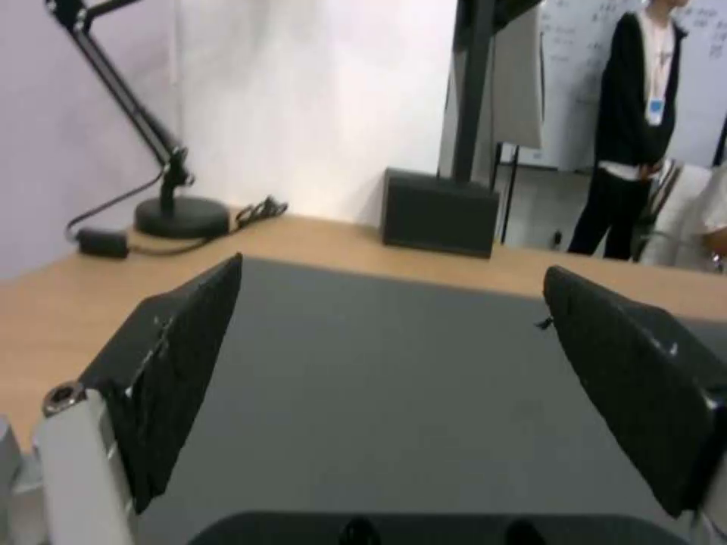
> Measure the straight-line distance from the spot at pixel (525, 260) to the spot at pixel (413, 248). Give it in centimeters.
~22.1 centimeters
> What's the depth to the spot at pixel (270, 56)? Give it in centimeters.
~72.3 centimeters
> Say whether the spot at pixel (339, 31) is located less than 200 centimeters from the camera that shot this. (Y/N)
Y
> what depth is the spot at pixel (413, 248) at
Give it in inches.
~26.8 inches
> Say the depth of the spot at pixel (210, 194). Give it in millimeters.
~789 millimeters
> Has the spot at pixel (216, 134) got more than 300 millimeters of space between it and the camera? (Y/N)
Y
